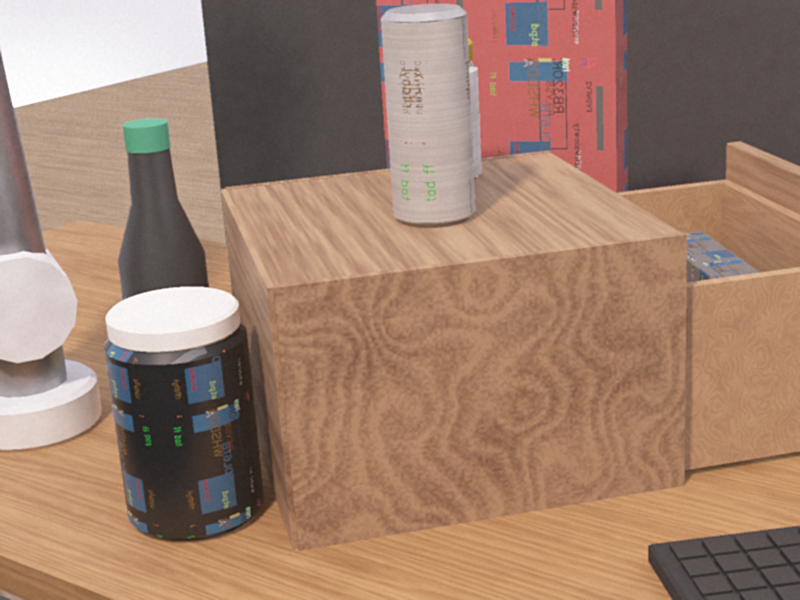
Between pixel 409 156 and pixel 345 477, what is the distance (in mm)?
202

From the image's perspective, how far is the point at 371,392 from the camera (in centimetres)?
78.9

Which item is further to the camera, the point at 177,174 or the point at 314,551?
the point at 177,174

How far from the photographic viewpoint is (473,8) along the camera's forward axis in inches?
41.82

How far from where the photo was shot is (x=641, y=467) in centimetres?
84.8

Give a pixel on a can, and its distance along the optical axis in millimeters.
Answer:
(429, 114), 825 millimeters

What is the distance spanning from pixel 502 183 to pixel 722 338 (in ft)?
0.650

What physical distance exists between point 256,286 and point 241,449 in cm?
10.0

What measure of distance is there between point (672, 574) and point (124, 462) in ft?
1.096

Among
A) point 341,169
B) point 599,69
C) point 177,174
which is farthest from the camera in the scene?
point 177,174

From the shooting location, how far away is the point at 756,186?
1020mm

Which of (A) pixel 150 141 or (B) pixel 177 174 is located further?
(B) pixel 177 174

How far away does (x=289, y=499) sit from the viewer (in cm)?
80.1

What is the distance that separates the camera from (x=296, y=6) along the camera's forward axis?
63.57 inches

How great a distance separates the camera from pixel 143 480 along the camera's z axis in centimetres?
81.6

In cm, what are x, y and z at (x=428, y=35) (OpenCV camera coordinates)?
(1.7, -15.9, 81.0)

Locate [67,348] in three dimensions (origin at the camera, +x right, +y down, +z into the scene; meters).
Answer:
(-0.288, 0.042, 1.168)

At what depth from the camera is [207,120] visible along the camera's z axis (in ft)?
18.244
